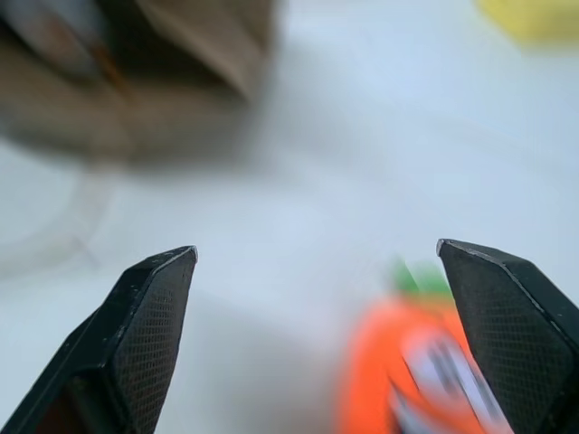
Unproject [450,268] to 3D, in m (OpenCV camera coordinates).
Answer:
(0.045, 0.014, 0.097)

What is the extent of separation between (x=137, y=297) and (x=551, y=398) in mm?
75

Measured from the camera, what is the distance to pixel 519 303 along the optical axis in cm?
6.7

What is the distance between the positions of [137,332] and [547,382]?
0.237ft

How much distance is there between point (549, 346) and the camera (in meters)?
0.060

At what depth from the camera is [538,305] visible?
0.207 feet

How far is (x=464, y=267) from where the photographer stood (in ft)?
0.292

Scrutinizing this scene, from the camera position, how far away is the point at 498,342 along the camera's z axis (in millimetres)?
75

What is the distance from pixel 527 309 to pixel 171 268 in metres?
0.074

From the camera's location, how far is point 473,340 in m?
0.084

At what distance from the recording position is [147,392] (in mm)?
68

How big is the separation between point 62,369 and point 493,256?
0.285 feet

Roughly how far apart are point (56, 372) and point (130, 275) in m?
0.022

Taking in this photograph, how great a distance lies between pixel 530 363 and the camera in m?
0.065

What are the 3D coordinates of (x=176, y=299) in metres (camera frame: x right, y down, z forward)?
(-0.026, 0.020, 0.086)

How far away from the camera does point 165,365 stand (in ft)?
0.251

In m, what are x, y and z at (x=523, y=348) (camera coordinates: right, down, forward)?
(0.045, 0.025, 0.067)
